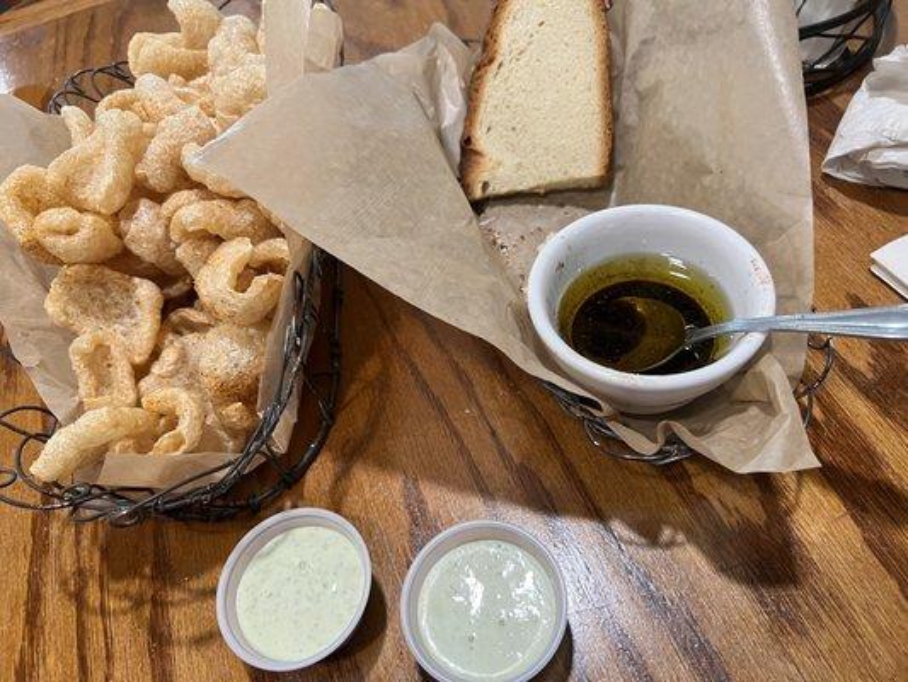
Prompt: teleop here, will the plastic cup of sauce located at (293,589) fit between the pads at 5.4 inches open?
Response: yep

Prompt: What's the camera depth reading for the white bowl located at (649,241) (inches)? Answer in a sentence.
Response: The white bowl located at (649,241) sits 17.8 inches from the camera.

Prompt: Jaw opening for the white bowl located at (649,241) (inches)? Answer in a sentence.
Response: The physical width of the white bowl located at (649,241) comes out to 4.0 inches.

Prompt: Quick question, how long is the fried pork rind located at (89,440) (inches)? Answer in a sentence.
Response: The estimate for the length of the fried pork rind located at (89,440) is 2.0 inches.

